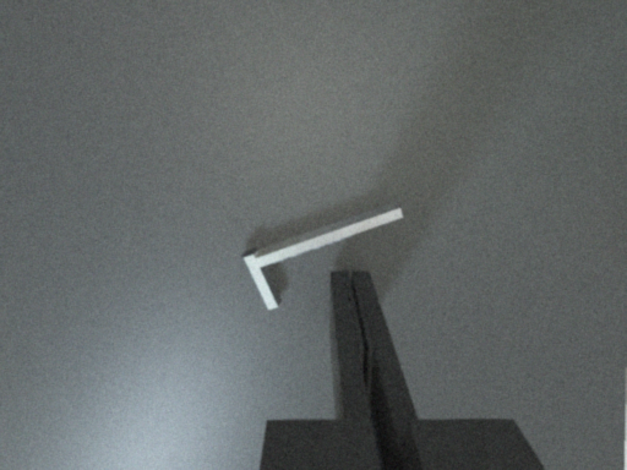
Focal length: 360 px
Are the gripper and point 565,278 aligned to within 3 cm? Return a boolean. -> False
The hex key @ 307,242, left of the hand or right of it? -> left
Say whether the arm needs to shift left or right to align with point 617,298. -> right
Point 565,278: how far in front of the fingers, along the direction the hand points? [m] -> 0.006
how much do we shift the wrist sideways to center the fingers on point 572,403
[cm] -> 8.4 to the right
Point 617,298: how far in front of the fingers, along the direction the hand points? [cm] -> 0.7
